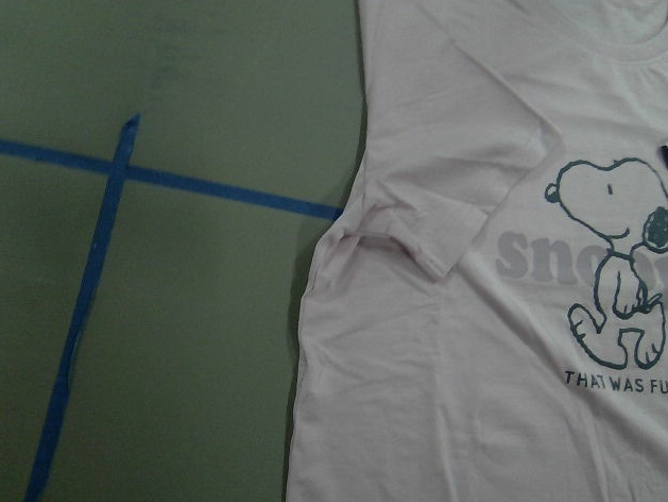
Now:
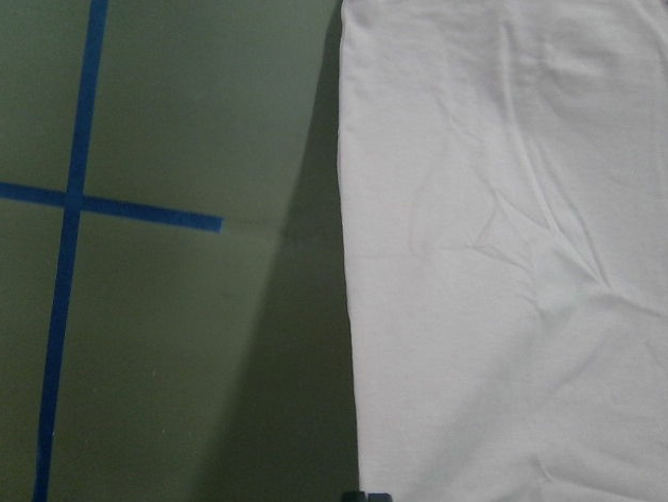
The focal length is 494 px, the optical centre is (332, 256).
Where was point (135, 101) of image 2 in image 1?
out of view
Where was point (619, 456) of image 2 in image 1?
out of view
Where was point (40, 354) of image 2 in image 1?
out of view
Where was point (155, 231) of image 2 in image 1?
out of view
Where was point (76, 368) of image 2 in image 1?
out of view
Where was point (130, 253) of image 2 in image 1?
out of view
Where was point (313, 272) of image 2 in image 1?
out of view
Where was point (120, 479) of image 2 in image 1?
out of view
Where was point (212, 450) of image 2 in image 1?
out of view
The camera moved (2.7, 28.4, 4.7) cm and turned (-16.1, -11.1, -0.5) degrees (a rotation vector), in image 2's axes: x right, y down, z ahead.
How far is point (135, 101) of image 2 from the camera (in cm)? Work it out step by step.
In image 1: out of view, so can't triangulate
Estimated depth ≈ 30.4 cm
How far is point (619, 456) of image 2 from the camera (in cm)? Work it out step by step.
In image 1: out of view, so can't triangulate
Estimated depth ≈ 29.5 cm
